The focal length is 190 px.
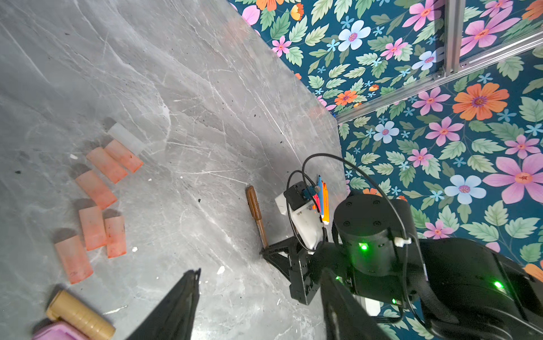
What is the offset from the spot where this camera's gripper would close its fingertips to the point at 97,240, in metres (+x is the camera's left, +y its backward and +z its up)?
(0.150, -0.081, -0.008)

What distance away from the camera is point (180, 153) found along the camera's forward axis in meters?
0.267

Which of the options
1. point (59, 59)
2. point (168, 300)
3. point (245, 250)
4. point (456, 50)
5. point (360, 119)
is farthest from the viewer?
point (360, 119)

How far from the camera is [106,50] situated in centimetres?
22.4

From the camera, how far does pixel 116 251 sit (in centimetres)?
18.4

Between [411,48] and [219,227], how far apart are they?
2.507 ft

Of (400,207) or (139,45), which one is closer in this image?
(400,207)

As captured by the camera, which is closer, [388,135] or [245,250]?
[245,250]

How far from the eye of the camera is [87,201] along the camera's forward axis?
18.4cm

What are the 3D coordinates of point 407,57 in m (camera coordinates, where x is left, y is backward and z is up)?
(-0.488, -0.626, 0.356)

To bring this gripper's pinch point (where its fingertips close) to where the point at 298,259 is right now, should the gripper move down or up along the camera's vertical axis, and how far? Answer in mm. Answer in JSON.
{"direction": "down", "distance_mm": 59}

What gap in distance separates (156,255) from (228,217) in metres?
0.111

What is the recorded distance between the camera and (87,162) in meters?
0.191

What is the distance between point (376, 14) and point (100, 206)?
0.705 meters

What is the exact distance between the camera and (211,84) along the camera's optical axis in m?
0.337

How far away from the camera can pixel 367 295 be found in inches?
8.80

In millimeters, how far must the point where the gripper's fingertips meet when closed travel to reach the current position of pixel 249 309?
255

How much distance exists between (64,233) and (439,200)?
0.910 meters

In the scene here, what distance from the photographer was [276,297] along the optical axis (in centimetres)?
35.0

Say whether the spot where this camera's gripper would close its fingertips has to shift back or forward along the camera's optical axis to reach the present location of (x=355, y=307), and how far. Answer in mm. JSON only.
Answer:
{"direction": "back", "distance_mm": 26}

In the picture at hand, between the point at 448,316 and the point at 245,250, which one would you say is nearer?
the point at 448,316

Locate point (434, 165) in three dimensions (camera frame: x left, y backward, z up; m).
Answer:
(-0.610, -0.662, 0.024)

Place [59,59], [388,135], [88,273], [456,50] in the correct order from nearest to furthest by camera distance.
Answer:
[88,273] < [59,59] < [456,50] < [388,135]

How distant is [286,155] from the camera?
477mm

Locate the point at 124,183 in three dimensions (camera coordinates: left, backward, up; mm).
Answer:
(151, -210, -11)

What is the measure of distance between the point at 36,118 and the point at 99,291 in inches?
6.29

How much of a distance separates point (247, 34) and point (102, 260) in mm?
494
